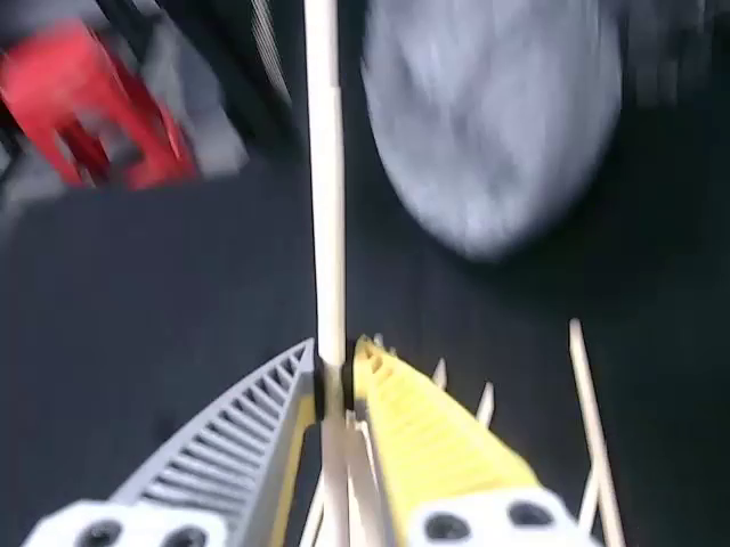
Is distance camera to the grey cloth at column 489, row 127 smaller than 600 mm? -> Yes.
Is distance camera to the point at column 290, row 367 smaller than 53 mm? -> No.
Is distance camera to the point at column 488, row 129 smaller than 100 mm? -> No.
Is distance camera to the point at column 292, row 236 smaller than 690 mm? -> Yes.
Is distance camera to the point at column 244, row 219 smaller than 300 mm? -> No.
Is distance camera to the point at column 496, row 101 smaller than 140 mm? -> No.
